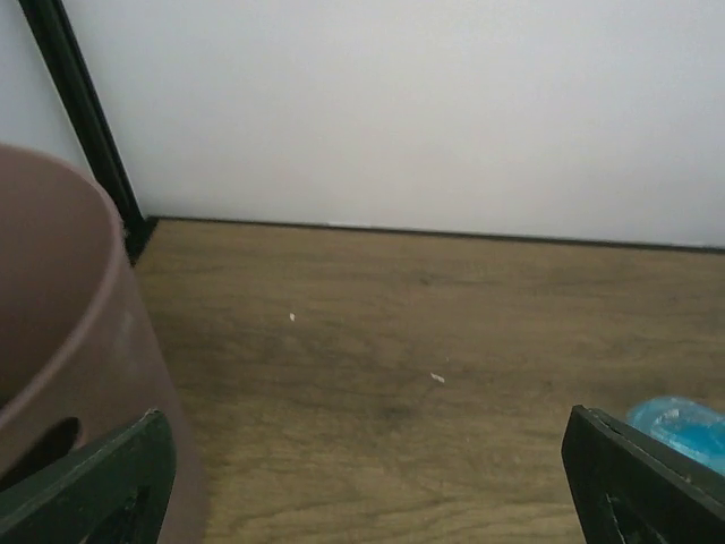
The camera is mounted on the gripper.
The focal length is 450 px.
point (109, 519) vs point (244, 254) nearer:
Point (109, 519)
nearest pick (point (585, 78), point (347, 444)):
Point (347, 444)
lens-to-point (518, 321) distance:
544 mm
